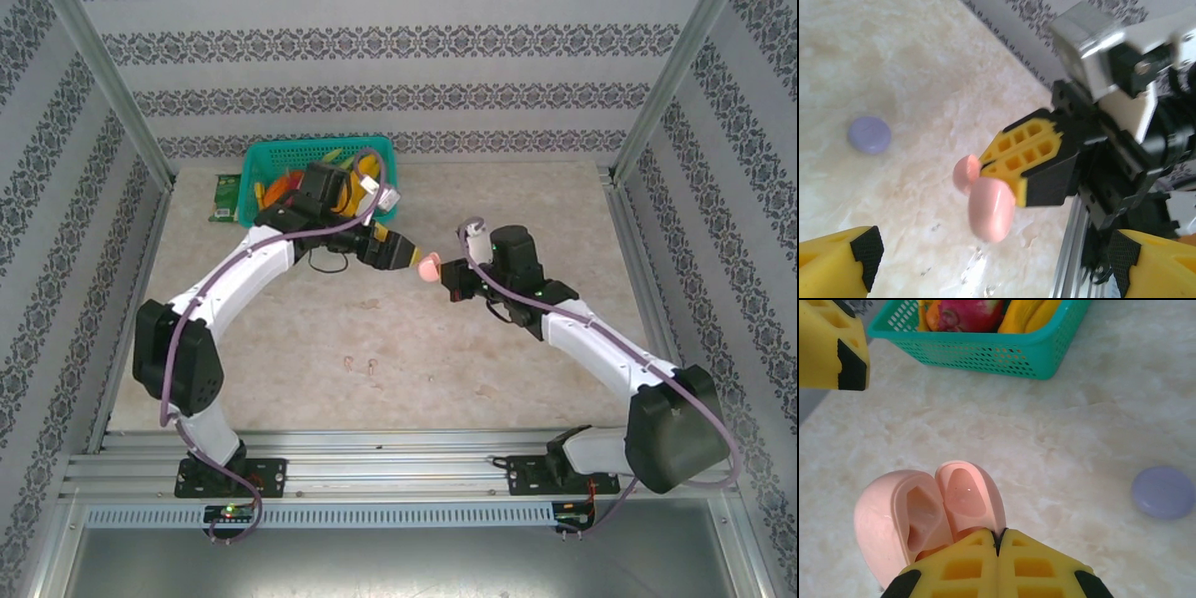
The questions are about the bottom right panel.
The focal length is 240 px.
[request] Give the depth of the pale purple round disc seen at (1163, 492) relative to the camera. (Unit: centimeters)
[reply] about 21.5 centimeters
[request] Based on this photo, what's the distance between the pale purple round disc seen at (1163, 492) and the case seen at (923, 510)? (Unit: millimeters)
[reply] about 217 millimeters
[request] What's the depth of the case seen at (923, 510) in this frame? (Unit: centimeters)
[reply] about 8.5 centimeters
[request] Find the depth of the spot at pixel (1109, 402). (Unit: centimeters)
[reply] about 29.7 centimeters
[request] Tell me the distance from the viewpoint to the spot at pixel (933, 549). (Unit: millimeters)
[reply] about 84 millimeters
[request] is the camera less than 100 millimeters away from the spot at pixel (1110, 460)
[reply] no
